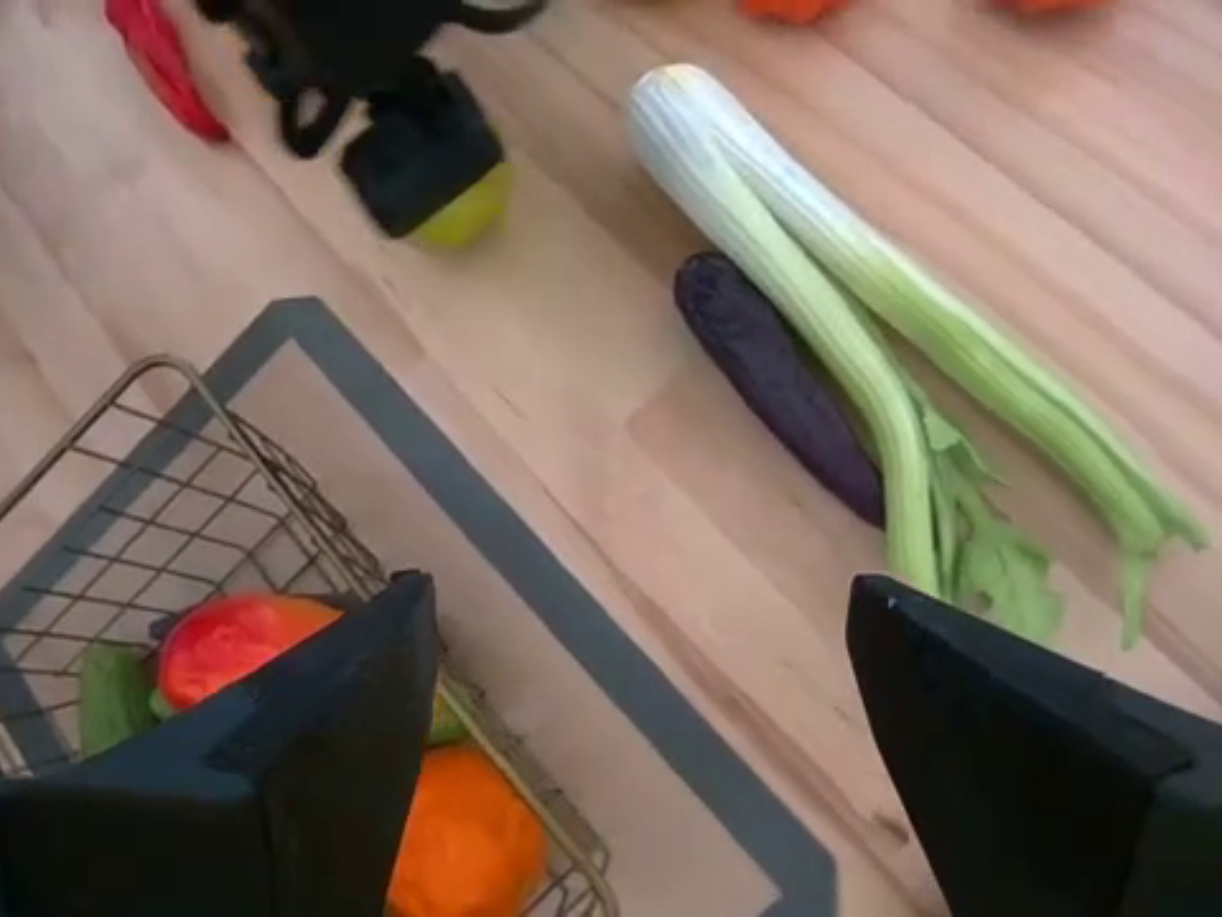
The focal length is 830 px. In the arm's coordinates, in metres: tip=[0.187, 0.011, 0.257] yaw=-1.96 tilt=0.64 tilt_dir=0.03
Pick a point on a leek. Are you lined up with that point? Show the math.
Leek: pixel (851, 291)
Spot straight below the gripper: (783, 635)
Error right in the image: about 0.038 m
Error up in the image: about 0.147 m
Image right, in the arm's axes = (cos(yaw), sin(yaw)) = (cos(-1.96), sin(-1.96)) = (-0.379, -0.925)
Image up, in the arm's axes = (-sin(yaw), cos(yaw)) = (0.925, -0.379)
Move = error right * image right + error up * image up = 0.038 * (-0.379, -0.925) + 0.147 * (0.925, -0.379) = (0.122, -0.091) m
Target = tip + move = (0.187, 0.011) + (0.122, -0.091) = (0.309, -0.080) m
Length of the move = sqrt(0.122^2 + (-0.091)^2) = 0.152 m
Lined up (within 0.02 m)? 0.152 >= 0.02, so no
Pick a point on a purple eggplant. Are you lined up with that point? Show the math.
Purple eggplant: pixel (726, 309)
Spot straight below the gripper: (783, 635)
Error right in the image: about -0.016 m
Error up in the image: about 0.144 m
Image right, in the arm's axes = (cos(yaw), sin(yaw)) = (cos(-1.96), sin(-1.96)) = (-0.379, -0.925)
Image up, in the arm's axes = (-sin(yaw), cos(yaw)) = (0.925, -0.379)
Move = error right * image right + error up * image up = -0.016 * (-0.379, -0.925) + 0.144 * (0.925, -0.379) = (0.139, -0.040) m
Target = tip + move = (0.187, 0.011) + (0.139, -0.040) = (0.326, -0.029) m
Length of the move = sqrt(0.139^2 + (-0.040)^2) = 0.145 m
Lined up (within 0.02 m)? 0.145 >= 0.02, so no
